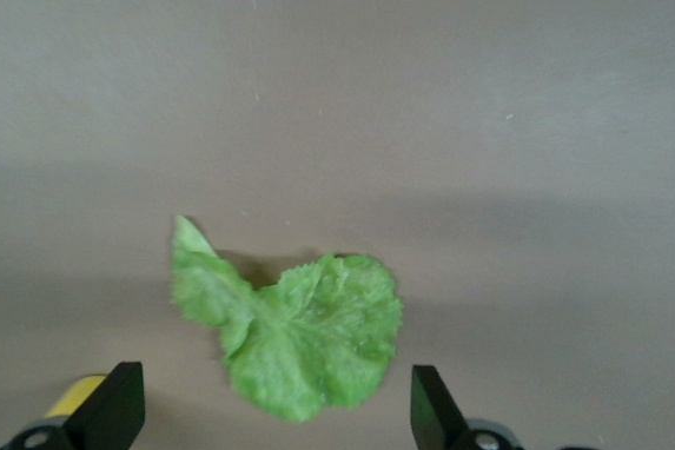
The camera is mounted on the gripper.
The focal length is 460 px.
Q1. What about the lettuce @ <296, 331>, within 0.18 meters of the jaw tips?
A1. yes

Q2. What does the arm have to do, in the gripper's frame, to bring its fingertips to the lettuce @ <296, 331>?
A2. right: 0.002 meters, down: 0.035 meters, forward: 0.130 meters

